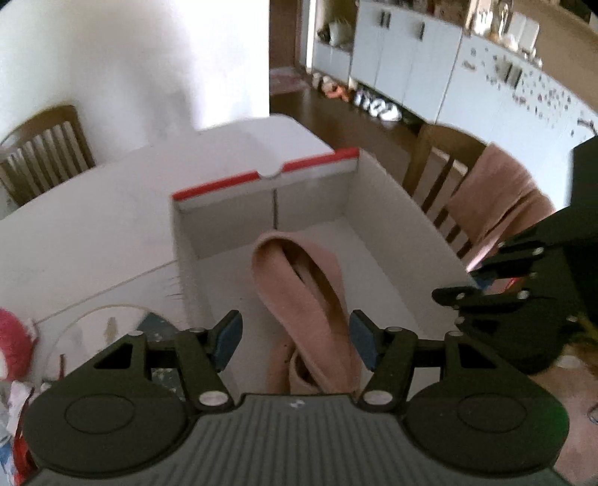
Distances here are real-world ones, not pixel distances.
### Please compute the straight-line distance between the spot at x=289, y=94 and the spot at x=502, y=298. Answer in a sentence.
distance from the spot at x=289, y=94 to the spot at x=502, y=298 is roughly 102.1 inches

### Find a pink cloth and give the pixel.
x=299, y=300

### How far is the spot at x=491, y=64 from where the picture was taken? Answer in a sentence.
The distance between the lens and the spot at x=491, y=64 is 41.8 inches.

